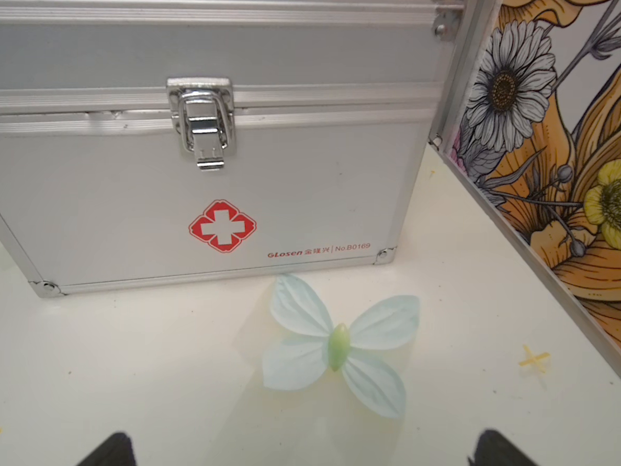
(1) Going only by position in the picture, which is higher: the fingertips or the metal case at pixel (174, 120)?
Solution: the metal case at pixel (174, 120)
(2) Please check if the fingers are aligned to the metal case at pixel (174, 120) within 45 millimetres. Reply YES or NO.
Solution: NO
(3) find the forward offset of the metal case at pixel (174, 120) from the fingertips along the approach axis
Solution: 116 millimetres
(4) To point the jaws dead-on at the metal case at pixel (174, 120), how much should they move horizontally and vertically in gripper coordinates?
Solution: left by 65 millimetres and up by 61 millimetres
